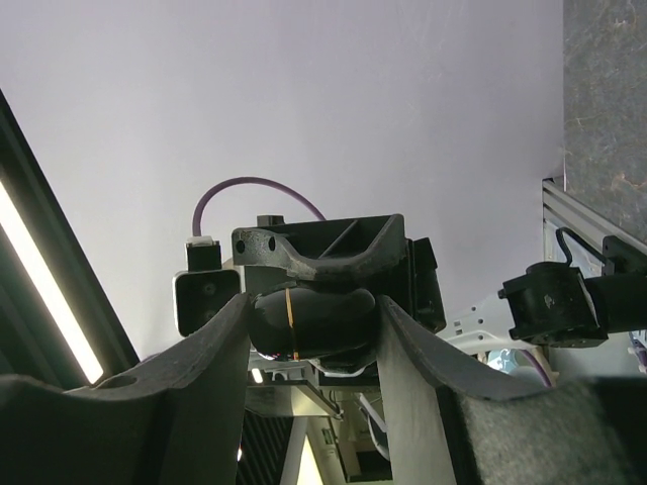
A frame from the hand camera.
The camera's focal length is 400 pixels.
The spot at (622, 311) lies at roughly 401 mm from the camera.
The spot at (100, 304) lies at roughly 2233 mm from the camera.
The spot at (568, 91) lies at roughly 541 mm from the camera.
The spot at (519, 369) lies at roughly 767 mm from the camera.
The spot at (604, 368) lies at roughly 578 mm from the camera.
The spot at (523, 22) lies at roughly 593 mm from the camera.
